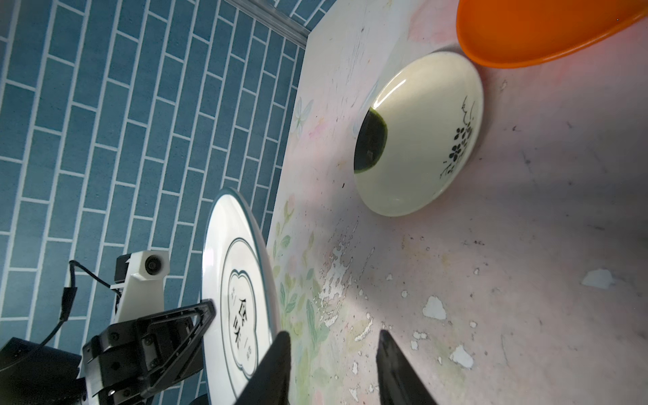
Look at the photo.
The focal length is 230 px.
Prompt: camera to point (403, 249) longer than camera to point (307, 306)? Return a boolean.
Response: false

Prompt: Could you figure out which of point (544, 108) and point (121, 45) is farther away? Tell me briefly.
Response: Probably point (121, 45).

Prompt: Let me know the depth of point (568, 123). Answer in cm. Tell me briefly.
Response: 14.1 cm, roughly.

